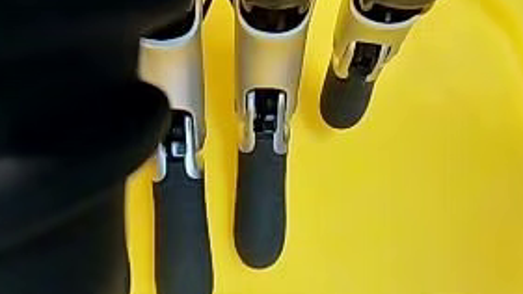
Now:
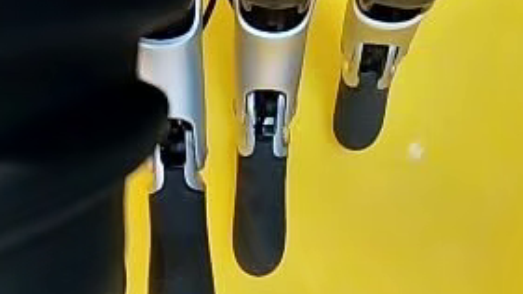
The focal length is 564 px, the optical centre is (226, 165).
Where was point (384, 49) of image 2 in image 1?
on the gripper
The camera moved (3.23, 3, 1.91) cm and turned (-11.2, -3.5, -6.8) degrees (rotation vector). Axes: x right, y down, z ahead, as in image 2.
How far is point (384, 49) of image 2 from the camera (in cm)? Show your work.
In image 1: it moves with the camera, so can't triangulate
Depth by eye: about 14.0 cm
